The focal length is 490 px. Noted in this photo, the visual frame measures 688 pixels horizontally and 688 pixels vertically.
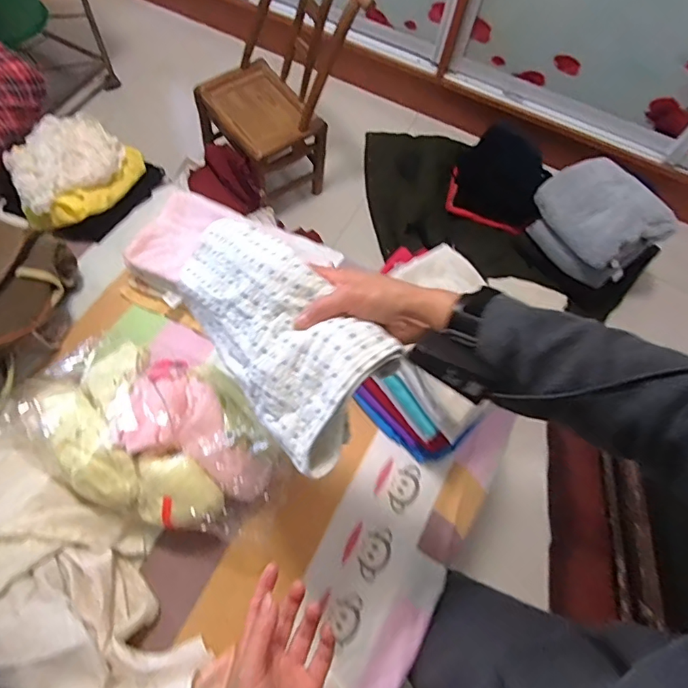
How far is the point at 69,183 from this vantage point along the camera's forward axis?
1.030 m

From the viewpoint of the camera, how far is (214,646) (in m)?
0.703

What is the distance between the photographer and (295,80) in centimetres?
221.1

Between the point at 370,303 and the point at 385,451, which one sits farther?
the point at 385,451

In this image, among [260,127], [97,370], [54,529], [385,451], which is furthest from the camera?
[260,127]

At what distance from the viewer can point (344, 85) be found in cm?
224.8

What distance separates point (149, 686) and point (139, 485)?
0.246m

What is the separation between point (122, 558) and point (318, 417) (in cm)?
52.4

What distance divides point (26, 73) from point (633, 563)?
2.102 m

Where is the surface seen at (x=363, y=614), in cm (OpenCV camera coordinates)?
(2.8, 40.8, 75.8)

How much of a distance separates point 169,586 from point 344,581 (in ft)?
0.868

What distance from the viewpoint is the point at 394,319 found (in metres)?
0.449

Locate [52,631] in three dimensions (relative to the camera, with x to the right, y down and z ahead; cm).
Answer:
(-36.5, 35.8, 60.4)

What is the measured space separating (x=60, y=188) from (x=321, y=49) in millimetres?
1138

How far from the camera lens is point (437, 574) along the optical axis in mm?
820

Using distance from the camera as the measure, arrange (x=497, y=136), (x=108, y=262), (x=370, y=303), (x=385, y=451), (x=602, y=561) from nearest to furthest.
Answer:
(x=370, y=303)
(x=385, y=451)
(x=108, y=262)
(x=602, y=561)
(x=497, y=136)

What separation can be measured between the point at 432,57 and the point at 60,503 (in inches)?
84.41

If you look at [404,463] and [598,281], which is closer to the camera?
[404,463]

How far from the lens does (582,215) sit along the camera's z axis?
1.525 meters

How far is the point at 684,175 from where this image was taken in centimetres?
204.0

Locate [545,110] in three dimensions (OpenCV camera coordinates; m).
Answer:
(0.799, -0.933, 1.982)

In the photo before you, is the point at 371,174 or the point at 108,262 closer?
the point at 108,262

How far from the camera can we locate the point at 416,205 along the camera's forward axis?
1.820 metres
